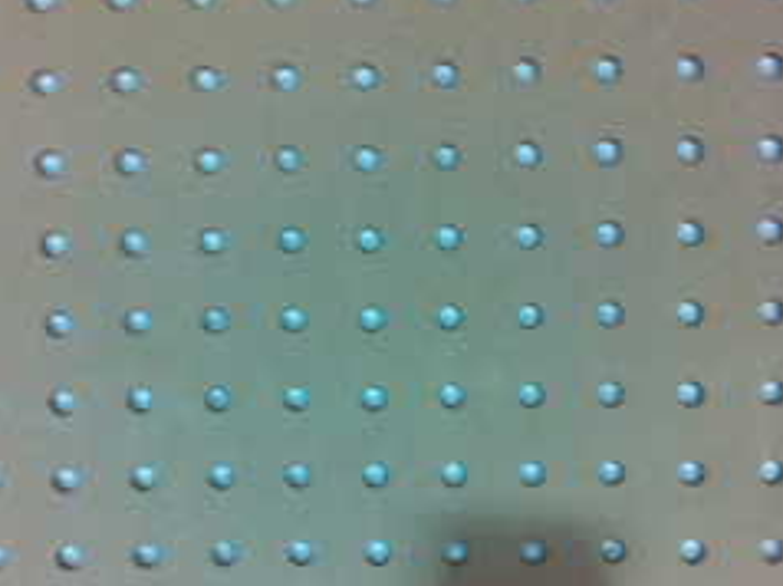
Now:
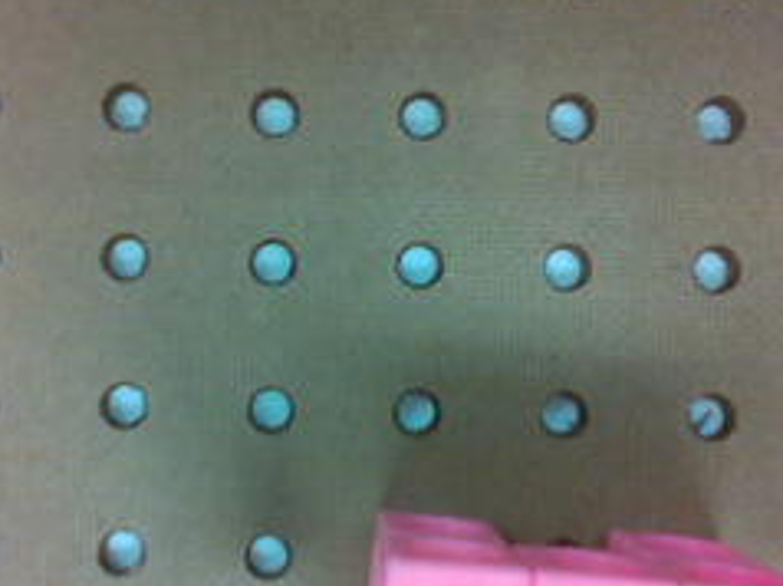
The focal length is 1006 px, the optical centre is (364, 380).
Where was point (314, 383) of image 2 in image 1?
[400, 539]
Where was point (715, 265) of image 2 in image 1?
[612, 468]
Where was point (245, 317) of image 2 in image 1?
[362, 505]
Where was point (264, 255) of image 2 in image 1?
[371, 471]
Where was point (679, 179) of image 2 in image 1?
[591, 425]
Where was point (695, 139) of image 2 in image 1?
[599, 404]
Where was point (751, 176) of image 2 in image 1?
[630, 422]
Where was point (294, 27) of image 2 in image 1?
[384, 353]
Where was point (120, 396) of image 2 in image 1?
[298, 548]
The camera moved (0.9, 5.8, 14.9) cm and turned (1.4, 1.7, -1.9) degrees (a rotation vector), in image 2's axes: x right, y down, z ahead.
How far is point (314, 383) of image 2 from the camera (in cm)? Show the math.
In image 1: (400, 539)
Lens distortion: small
Without the rotation = (400, 539) rotated by (-1.4, -1.7, 1.9) degrees = (365, 565)
Shift in y = 565 − 383 = 182 px
Pixels from centre = 565 − 380 = 185 px
Depth = (focal length × move down − pixels from centre × move ahead) ÷ shift = (1006 × 5.8 − 185 × 14.9) ÷ 182 = (5834.8 − 2756.5) ÷ 182 = 3078.3 ÷ 182 = 16.9 cm
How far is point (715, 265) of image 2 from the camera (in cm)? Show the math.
In image 1: (612, 468)
Lens distortion: small
Without the rotation = (612, 468) rotated by (-1.4, -1.7, 1.9) degrees = (578, 500)
Shift in y = 500 − 265 = 235 px
Pixels from centre = 500 − 380 = 120 px
Depth = (focal length × move down − pixels from centre × move ahead) ÷ shift = (1006 × 5.8 − 120 × 14.9) ÷ 235 = (5834.8 − 1788) ÷ 235 = 4046.8 ÷ 235 = 17.2 cm
